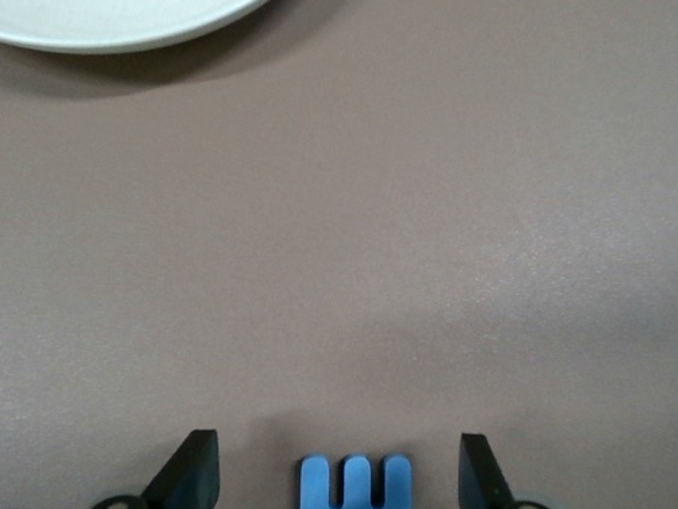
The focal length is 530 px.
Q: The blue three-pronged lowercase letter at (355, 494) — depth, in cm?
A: Estimated at 17.1 cm.
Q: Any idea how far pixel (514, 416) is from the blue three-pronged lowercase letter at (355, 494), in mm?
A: 63 mm or so.
